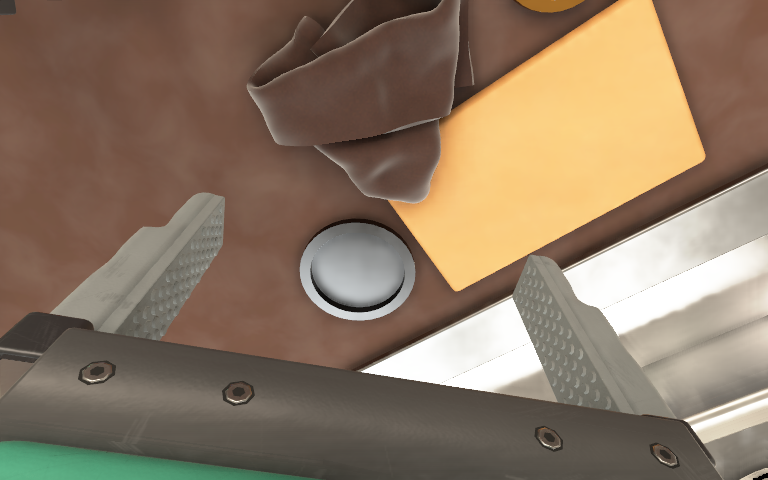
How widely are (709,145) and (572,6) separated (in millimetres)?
158

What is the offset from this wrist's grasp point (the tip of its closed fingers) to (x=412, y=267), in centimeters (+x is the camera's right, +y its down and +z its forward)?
(2.7, 2.0, 21.8)

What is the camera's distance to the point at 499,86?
0.311 m

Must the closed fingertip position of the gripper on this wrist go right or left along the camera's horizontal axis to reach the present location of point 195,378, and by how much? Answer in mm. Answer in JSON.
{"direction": "left", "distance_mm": 27}

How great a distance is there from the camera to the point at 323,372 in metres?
0.076

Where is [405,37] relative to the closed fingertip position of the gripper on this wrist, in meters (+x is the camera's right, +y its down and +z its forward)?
(0.016, -0.129, 0.112)

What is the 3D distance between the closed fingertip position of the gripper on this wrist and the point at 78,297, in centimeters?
9.4

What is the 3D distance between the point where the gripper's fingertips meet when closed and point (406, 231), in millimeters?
212

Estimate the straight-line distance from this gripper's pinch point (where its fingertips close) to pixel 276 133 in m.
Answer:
0.173

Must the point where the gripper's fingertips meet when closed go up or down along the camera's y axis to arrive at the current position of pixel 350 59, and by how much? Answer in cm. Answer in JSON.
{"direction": "up", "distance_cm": 11.4}

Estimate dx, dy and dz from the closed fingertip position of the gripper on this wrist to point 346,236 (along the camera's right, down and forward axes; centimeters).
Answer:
(-2.9, -0.6, 21.3)

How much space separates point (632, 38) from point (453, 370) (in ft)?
1.018

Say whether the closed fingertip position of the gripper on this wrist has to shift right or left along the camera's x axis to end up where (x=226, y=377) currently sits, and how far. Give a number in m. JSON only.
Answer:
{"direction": "left", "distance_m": 0.022}

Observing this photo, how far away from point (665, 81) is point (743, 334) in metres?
0.265

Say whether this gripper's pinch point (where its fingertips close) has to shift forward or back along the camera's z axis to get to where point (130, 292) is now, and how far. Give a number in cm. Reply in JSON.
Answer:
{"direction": "back", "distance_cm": 6.3}

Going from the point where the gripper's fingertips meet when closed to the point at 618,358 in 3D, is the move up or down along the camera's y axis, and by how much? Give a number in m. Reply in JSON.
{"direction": "down", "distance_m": 0.028}

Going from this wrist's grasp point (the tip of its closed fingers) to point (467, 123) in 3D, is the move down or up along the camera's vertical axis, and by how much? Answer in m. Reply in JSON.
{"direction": "up", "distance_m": 0.088}

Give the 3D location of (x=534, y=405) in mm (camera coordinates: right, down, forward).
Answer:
(27, 29, 79)

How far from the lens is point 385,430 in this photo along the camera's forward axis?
0.068 m

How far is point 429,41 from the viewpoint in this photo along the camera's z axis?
0.274m
